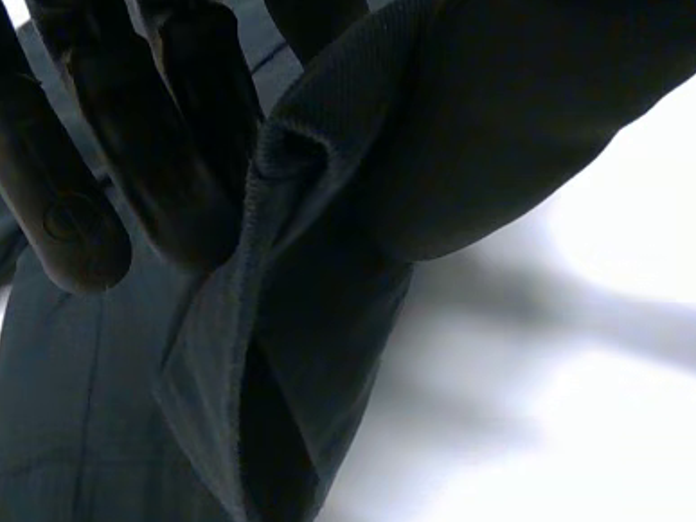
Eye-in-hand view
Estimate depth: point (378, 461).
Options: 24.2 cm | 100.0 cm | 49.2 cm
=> 24.2 cm
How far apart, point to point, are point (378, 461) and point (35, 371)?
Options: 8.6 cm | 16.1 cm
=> 16.1 cm
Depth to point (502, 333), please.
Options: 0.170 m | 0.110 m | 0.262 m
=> 0.262 m
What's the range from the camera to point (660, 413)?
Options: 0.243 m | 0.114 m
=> 0.243 m
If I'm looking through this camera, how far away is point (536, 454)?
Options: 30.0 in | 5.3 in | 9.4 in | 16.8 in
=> 9.4 in
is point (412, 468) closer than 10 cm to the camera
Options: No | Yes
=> No
